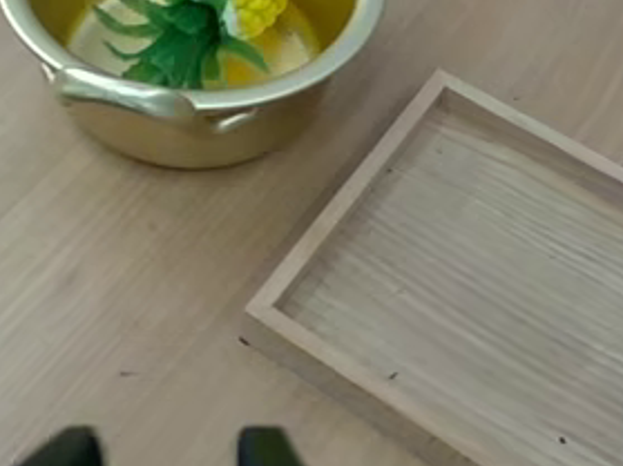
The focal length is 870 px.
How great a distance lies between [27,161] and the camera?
38.8 cm

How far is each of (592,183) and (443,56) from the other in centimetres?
10.5

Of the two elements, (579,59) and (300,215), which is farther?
(579,59)

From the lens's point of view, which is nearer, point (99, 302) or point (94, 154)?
point (99, 302)

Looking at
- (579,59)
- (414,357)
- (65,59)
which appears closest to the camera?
(65,59)

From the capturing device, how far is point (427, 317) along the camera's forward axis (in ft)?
1.179

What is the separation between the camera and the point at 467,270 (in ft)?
1.226

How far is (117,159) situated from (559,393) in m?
0.216

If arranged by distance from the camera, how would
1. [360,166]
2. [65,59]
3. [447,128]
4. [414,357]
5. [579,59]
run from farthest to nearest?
[579,59] > [447,128] > [360,166] > [414,357] > [65,59]

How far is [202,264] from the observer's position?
370mm

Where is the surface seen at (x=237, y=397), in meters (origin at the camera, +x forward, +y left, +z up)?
(0.340, 0.029, -0.065)

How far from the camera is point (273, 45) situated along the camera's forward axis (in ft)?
1.395

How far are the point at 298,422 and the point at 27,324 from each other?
4.56 inches

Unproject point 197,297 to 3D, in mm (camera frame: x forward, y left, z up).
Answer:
(361, 48, -27)

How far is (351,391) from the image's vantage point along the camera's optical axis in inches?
13.03

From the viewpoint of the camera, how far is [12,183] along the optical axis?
0.380 meters

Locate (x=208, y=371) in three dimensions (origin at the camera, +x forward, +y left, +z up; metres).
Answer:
(0.345, 0.041, -0.055)

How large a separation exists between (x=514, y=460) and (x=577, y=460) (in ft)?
0.081

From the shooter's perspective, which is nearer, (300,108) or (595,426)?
(595,426)

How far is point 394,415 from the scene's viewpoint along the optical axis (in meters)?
0.325

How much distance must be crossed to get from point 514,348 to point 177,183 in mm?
163

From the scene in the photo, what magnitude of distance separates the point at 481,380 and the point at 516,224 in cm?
7.9

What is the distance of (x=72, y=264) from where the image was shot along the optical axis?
0.362 m
